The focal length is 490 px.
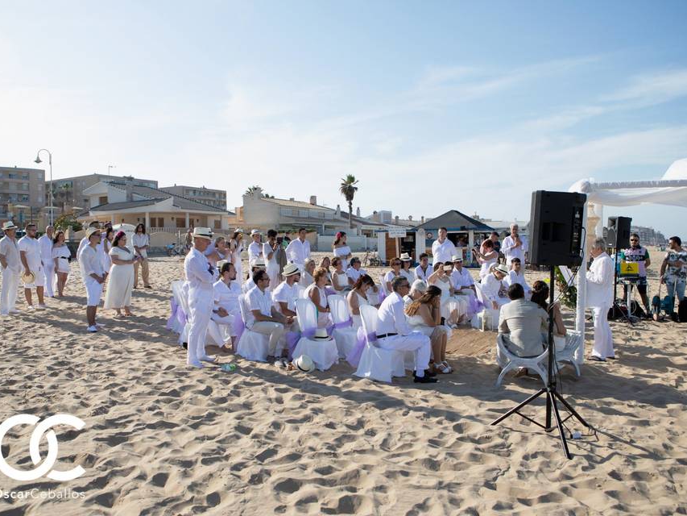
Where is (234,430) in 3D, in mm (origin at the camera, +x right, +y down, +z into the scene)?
(-897, 1428, 4084)

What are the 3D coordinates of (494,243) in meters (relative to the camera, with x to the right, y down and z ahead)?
(2.91, -0.27, 9.37)

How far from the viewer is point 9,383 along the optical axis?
5.19m

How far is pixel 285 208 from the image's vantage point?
54572 millimetres

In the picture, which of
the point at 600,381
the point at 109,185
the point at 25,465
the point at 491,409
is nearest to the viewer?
the point at 25,465

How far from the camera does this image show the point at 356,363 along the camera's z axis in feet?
19.8

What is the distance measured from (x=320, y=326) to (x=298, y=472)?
2.89 meters

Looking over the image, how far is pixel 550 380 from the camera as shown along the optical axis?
4090mm

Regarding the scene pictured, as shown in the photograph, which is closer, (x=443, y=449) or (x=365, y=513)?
(x=365, y=513)

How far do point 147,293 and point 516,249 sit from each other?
8.79 metres

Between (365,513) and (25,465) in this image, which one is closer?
(365,513)

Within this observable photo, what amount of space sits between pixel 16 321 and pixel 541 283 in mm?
8456

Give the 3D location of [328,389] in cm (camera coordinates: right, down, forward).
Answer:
(-16, 139, 520)

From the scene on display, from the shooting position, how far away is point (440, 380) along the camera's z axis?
219 inches

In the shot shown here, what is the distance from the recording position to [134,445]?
12.5 feet

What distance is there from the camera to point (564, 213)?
411 centimetres

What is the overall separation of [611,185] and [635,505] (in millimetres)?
4118

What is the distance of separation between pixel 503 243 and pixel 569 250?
18.7 ft

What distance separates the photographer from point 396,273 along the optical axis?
27.9 ft

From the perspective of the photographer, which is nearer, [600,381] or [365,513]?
[365,513]

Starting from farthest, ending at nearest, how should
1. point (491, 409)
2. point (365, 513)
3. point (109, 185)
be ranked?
point (109, 185), point (491, 409), point (365, 513)

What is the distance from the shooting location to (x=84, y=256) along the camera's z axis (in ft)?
27.3

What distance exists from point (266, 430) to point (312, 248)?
36.3m
